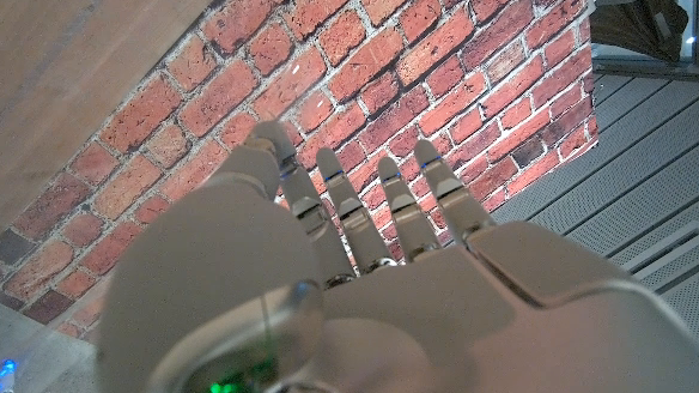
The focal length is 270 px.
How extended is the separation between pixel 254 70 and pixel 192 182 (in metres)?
0.279

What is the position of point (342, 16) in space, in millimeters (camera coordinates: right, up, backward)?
(-13, 330, -543)

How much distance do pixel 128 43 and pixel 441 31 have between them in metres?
0.563

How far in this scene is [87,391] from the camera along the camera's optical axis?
756 mm

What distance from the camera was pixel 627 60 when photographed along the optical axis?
1.701m

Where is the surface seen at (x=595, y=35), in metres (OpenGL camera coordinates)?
(1.600, 0.960, -1.738)

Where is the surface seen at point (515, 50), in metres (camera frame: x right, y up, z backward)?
(0.396, 0.318, -0.640)

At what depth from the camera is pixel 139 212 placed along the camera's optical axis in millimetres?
635

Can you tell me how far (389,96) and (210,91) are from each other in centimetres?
38.5

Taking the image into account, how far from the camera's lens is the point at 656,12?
1408 mm

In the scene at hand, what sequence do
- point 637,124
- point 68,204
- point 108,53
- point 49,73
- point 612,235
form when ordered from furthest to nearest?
1. point 637,124
2. point 612,235
3. point 68,204
4. point 108,53
5. point 49,73

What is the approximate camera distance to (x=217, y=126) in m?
0.583

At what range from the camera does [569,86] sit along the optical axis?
715 millimetres

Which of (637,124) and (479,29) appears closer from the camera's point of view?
(479,29)

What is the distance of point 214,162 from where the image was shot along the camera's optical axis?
0.615 metres

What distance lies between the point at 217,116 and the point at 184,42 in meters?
0.129

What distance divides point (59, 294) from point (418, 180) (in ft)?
3.195

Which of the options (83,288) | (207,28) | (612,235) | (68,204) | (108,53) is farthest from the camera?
(612,235)

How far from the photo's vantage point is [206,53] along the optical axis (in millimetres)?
525

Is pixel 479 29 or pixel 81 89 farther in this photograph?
pixel 479 29

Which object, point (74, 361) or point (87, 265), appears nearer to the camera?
point (87, 265)

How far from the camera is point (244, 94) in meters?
0.566

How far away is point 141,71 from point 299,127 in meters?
0.296
